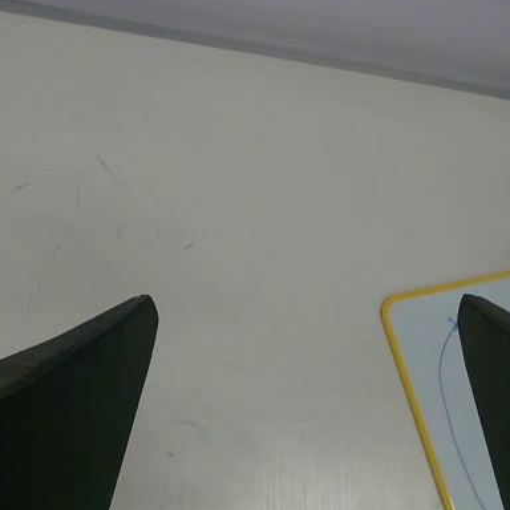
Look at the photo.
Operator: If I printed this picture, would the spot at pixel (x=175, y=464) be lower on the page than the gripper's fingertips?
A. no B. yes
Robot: B
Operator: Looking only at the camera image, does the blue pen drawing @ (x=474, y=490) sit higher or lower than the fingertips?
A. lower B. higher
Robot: A
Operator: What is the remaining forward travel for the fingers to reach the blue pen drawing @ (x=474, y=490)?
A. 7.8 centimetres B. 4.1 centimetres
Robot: B
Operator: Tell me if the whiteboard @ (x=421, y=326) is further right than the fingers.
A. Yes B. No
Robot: A
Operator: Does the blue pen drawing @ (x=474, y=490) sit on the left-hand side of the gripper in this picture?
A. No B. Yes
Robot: A
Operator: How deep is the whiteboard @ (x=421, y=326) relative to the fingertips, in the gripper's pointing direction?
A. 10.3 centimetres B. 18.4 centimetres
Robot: B
